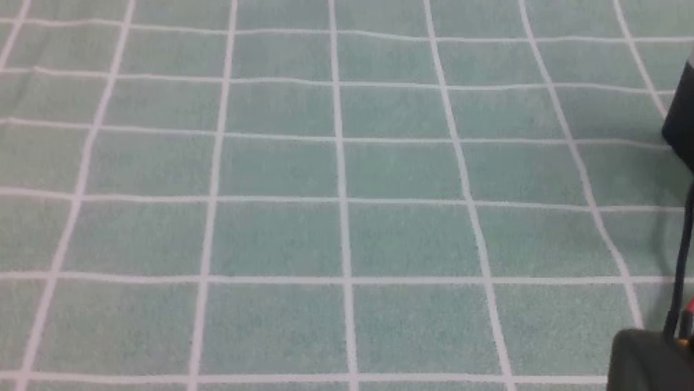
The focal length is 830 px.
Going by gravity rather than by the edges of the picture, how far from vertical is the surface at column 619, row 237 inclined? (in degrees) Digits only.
90
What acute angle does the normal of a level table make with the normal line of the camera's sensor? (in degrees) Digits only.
48
